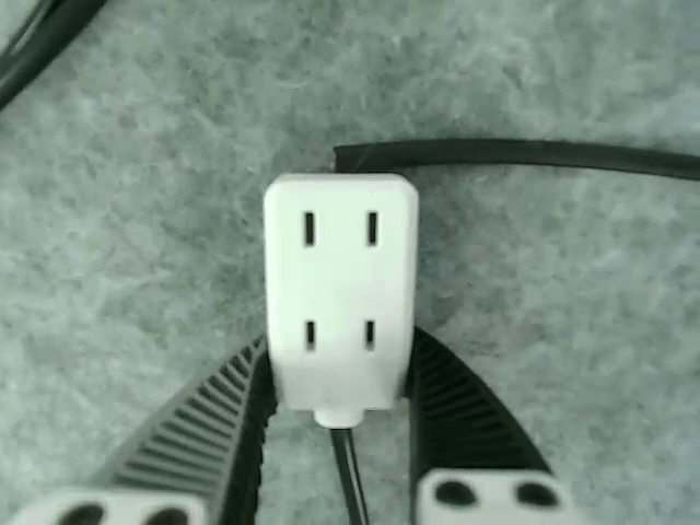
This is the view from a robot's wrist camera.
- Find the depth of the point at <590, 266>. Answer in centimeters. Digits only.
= 12.2
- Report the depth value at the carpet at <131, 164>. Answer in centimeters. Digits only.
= 11.3
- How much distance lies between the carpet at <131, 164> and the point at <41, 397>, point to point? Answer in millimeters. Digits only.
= 67
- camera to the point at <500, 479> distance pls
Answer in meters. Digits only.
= 0.076
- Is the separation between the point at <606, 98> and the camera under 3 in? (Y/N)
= N
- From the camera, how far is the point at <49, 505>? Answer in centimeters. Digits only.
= 7.0
